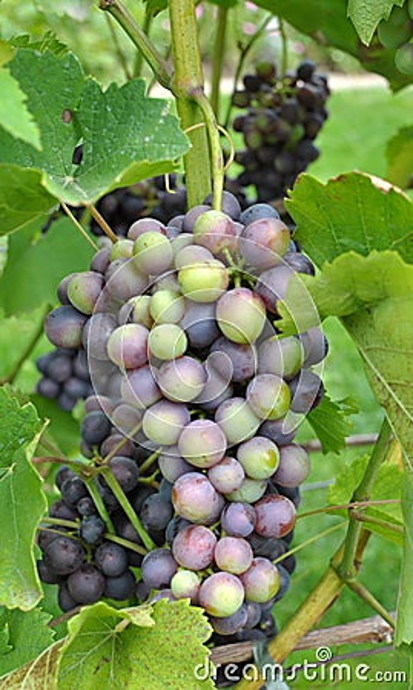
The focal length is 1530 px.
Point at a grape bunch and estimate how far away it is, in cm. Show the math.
Pixel: (186, 419)
Edge pixels: (171, 597), (208, 198)
Apparent span = √((208 - 171)² + (597 - 198)²) = 401 px
Actual span ≈ 15.4 cm
Distance from the camera = focal length × actual span / apparent span = 1530 × 15.4 / 401 = 58.8 cm
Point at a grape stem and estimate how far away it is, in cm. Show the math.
Pixel: (126, 508)
Edge pixels: (102, 466), (151, 549)
Apparent span = √((151 - 102)² + (549 - 466)²) = 96 px
Actual span ≈ 4.1 cm
Distance from the camera = focal length × actual span / apparent span = 1530 × 4.1 / 96 = 65.3 cm
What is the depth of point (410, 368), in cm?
56.7
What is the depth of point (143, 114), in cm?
57.6
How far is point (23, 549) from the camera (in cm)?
57.3
